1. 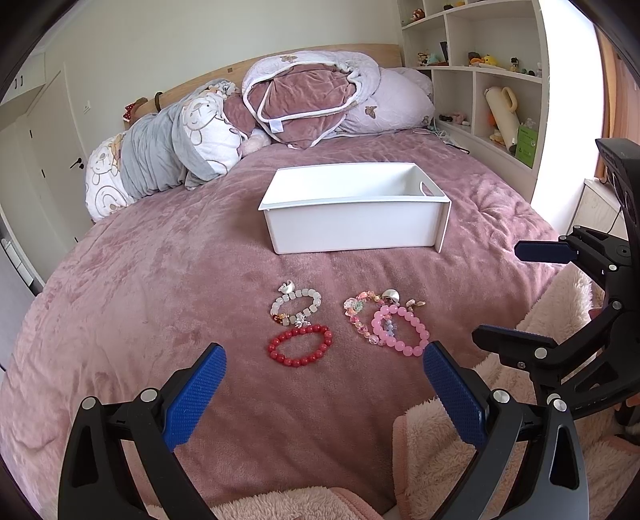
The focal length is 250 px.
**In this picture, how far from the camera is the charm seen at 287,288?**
In camera coordinates, the charm seen at 287,288 has a depth of 35.5 cm.

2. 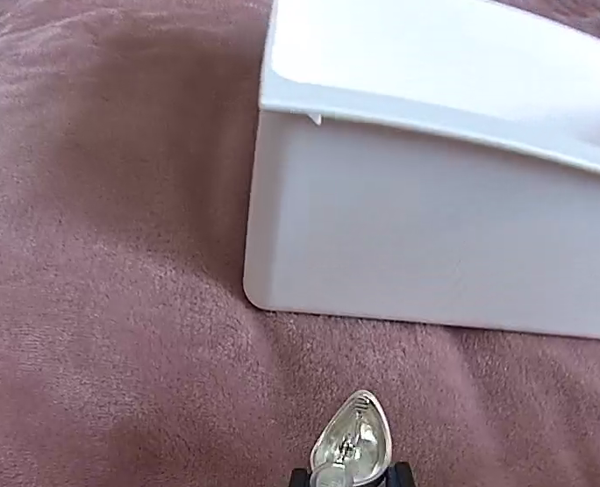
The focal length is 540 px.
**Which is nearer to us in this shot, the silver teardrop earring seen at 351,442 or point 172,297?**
The silver teardrop earring seen at 351,442 and point 172,297 differ in depth, and the closer of them is the silver teardrop earring seen at 351,442.

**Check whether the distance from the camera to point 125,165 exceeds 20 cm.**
yes

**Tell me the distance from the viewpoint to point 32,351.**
The distance from the camera to point 32,351 is 15.8 cm.

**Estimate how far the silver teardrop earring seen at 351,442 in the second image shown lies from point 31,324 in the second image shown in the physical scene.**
The distance of point 31,324 in the second image shown from the silver teardrop earring seen at 351,442 in the second image shown is about 11.4 cm.

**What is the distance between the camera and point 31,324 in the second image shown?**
The z-distance from the camera to point 31,324 in the second image shown is 16.4 cm.

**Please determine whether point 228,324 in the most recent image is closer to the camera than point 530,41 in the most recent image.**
yes

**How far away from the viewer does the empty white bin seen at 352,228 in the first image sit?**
The distance between the lens and the empty white bin seen at 352,228 in the first image is 37.7 cm.

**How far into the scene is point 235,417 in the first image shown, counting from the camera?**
The depth at point 235,417 in the first image shown is 20.4 cm.

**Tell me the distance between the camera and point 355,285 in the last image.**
By my estimate, point 355,285 in the last image is 20.0 cm from the camera.

